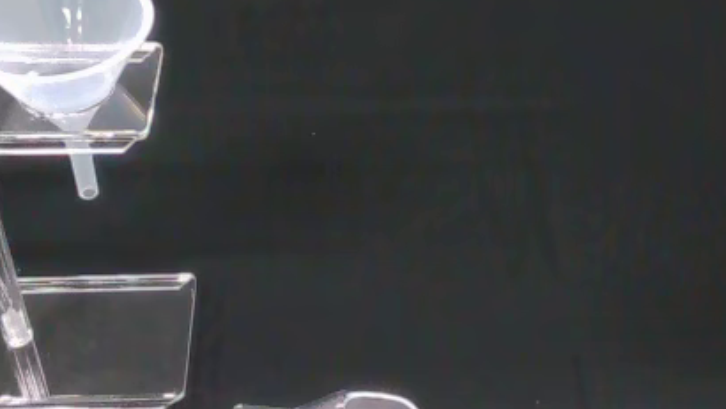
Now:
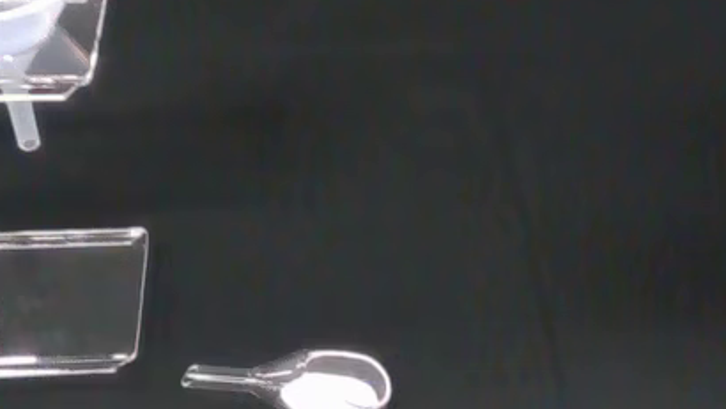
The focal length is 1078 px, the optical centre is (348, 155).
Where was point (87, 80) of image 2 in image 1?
[144, 135]
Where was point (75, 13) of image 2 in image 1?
[133, 72]
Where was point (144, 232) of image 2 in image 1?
[192, 278]
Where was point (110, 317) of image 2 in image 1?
[160, 358]
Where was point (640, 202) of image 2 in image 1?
[669, 252]
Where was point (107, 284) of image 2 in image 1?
[156, 326]
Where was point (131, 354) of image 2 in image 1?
[180, 394]
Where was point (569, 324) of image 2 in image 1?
[599, 370]
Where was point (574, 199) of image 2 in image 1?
[605, 248]
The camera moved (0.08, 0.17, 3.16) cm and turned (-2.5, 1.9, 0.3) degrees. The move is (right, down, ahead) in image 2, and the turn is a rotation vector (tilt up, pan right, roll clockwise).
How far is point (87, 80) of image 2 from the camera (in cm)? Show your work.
Same point in image 1: (144, 135)
Lens distortion: small
With the camera's turn undone = (144, 135) rotated by (2.5, -1.9, -0.3) degrees = (106, 89)
Shift in x = 106 - 87 = 19 px
Pixels from centre = 106 - 348 = -242 px
Depth = (focal length * move right - pixels from centre * move ahead) / shift = (1078 * 0.08 - (-242) * 3.16) / 19 = (86.24 - (-764.72)) / 19 = 850.96 / 19 = 44.8 cm
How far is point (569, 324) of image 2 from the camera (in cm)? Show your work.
Same point in image 1: (599, 370)
Lens distortion: small
With the camera's turn undone = (599, 370) rotated by (2.5, -1.9, -0.3) degrees = (561, 319)
Shift in x = 561 - 569 = -8 px, too small to triangulate
Estimated depth ≈ 59.8 cm
